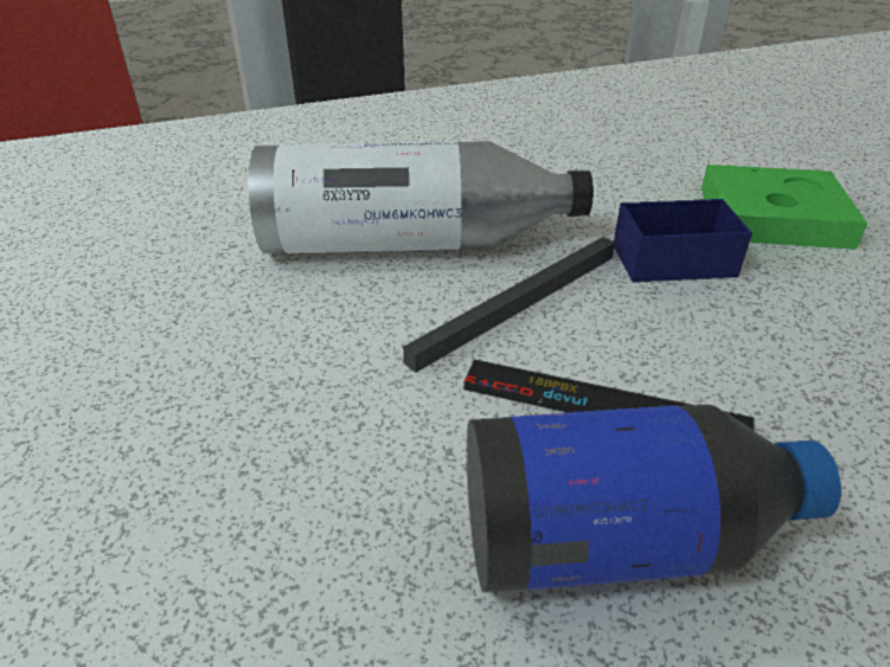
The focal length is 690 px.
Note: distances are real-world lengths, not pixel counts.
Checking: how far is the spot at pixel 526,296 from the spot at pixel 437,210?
3 in
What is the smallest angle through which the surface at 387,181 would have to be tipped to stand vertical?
43°
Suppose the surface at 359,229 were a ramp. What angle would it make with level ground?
82°
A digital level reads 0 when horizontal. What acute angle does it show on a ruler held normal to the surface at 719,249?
0°
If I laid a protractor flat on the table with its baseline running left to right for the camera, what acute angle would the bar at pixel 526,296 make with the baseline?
42°
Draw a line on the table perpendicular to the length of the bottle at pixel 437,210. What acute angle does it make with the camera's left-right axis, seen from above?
88°
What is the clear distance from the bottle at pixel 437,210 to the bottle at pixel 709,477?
7 in
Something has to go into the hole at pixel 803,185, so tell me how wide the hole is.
1 in
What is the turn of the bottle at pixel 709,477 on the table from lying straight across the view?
5°
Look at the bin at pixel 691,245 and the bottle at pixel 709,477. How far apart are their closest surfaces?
6 in
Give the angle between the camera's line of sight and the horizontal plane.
38°
